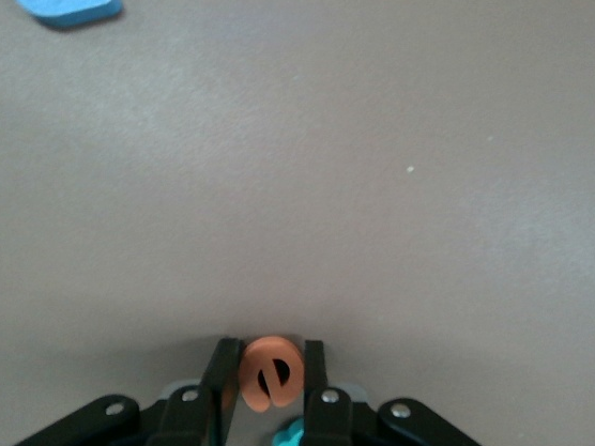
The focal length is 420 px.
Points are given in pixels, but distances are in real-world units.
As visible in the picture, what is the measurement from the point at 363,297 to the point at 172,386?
0.268ft

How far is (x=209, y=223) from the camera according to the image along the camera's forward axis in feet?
0.54

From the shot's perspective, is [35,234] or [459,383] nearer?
[35,234]

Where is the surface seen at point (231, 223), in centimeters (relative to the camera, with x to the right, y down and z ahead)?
(-2.6, 0.0, 16.5)

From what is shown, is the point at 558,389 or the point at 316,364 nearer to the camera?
the point at 316,364

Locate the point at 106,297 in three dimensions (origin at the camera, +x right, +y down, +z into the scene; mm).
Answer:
(-73, 29, 158)

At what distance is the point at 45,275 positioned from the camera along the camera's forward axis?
155 millimetres

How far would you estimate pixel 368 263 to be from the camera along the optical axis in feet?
0.56

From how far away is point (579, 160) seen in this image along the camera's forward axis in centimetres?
18.5

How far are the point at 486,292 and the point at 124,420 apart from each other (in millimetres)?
146

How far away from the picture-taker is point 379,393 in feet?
0.56

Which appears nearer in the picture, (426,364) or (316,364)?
(316,364)

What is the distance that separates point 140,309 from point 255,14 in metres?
0.13

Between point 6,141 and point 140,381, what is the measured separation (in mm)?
104

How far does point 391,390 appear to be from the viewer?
17.2 centimetres

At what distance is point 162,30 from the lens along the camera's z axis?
16.2cm

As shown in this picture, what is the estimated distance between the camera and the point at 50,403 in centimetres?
15.5
